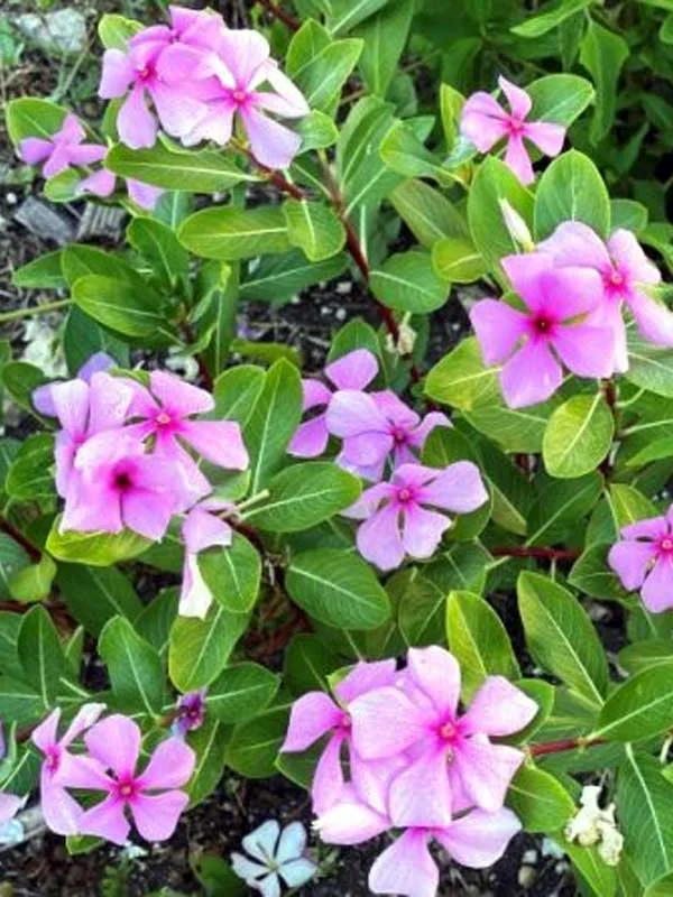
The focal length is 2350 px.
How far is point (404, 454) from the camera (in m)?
0.71
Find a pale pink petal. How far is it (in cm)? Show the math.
Pixel: (479, 837)
Edges: (445, 849), (521, 823)
Size in the image = sqrt((521 - 445)**2 + (849 - 823)**2) = 80 px
Physical size ~ 2.0 cm
Depth = focal length * physical size / size in the image = 2350 * 2.0 / 80 = 58.8 cm
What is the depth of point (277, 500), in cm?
67.1
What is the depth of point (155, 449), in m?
0.61
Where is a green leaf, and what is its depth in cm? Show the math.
Pixel: (177, 168)
Edges: (105, 159), (258, 178)
Size in the image = sqrt((258 - 105)**2 + (178 - 159)**2) = 154 px
Physical size ~ 4.5 cm
Depth = focal length * physical size / size in the image = 2350 * 4.5 / 154 = 68.7 cm
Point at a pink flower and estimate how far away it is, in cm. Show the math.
Pixel: (441, 739)
Edges: (383, 687), (504, 800)
Size in the image = sqrt((504 - 383)**2 + (800 - 687)**2) = 166 px
Physical size ~ 4.0 cm
Depth = focal length * physical size / size in the image = 2350 * 4.0 / 166 = 56.6 cm
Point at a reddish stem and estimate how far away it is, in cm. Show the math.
Pixel: (536, 553)
Edges: (489, 551), (580, 554)
Size in the image = sqrt((580 - 489)**2 + (554 - 551)**2) = 91 px
Physical size ~ 2.9 cm
Depth = focal length * physical size / size in the image = 2350 * 2.9 / 91 = 74.9 cm
